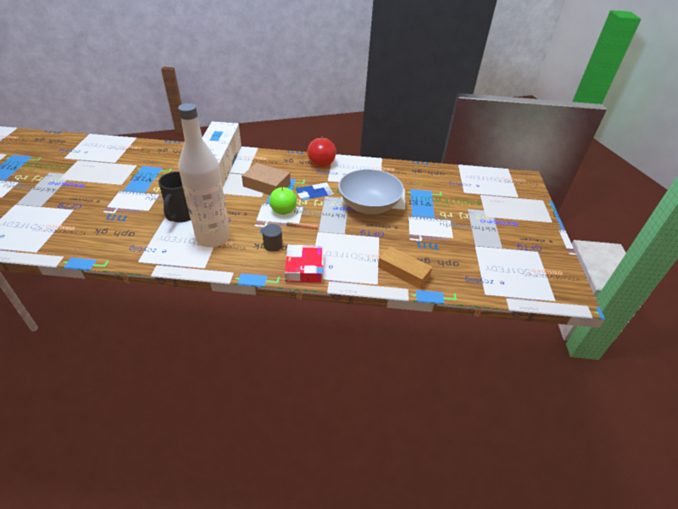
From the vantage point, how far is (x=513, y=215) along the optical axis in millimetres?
1089

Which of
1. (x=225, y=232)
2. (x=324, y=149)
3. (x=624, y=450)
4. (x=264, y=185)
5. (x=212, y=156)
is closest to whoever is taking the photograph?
(x=212, y=156)

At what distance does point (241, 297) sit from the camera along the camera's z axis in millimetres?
2096

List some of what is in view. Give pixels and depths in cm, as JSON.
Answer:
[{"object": "bowl", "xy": [370, 191], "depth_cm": 112.5}, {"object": "card", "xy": [313, 191], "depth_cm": 112.9}, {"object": "box", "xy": [304, 264], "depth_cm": 89.4}, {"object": "block", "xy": [404, 267], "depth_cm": 89.9}]

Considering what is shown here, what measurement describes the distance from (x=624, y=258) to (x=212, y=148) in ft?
4.821

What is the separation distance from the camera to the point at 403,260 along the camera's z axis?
3.003 feet

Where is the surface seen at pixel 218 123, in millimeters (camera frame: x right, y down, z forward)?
(-334, -362, 1220)

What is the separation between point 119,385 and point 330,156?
1.273m

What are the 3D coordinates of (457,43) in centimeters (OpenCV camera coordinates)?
(59.0, -105.2, 220.2)

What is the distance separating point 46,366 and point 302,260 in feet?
4.878

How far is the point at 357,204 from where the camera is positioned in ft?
3.321

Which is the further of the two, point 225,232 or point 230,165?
point 230,165

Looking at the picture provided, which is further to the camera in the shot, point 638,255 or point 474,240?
point 638,255

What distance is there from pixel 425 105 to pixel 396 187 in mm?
1526

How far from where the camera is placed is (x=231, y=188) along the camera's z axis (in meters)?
1.123

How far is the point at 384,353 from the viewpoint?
1899 mm

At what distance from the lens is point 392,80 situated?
2.352 metres

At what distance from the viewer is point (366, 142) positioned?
2.616 metres
